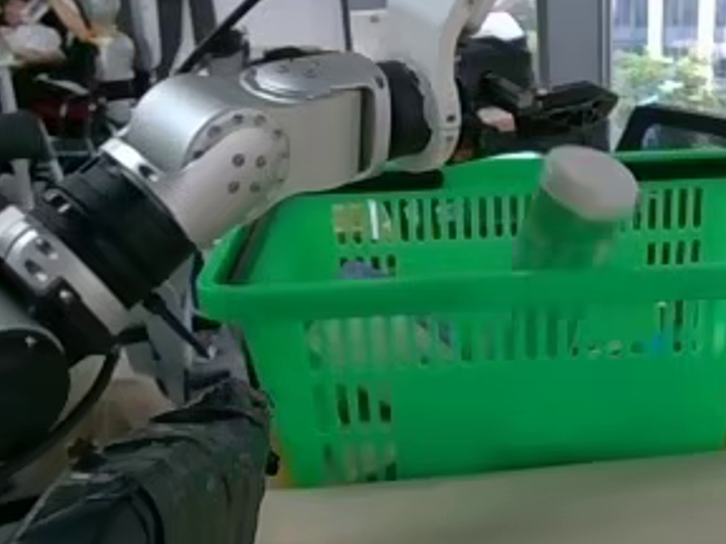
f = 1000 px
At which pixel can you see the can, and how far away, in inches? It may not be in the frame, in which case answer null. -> (578, 207), 23.0 inches
